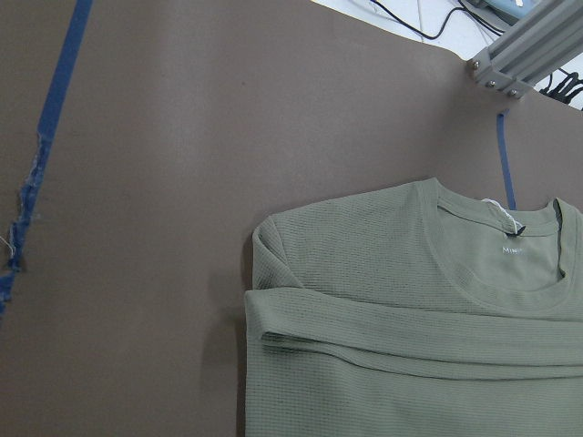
Now find how far the point at (338, 67) is from the point at (557, 82). Report lengths in mm. Roughly is fine. Just the number. 429
Does the point at (338, 67) or the point at (557, 82) sit farther from the camera? point at (557, 82)
Find the distance between the point at (20, 362) and the camera. Report lengths in mm. Roughly is fine. Just the number. 216
What is the distance between the camera and the point at (213, 142)? Report lengths in mm. Roughly is fine. Just the number. 305
Tell me which of the point at (5, 227) and the point at (18, 27) is more distant from the lens. point at (18, 27)
what is distance of the point at (424, 45) to the camera
Report lengths in mm. Roughly is fine. Just the number. 444
how far between the point at (424, 45) and the point at (20, 362)
Report lengths in mm. Roughly is fine. Just the number. 442
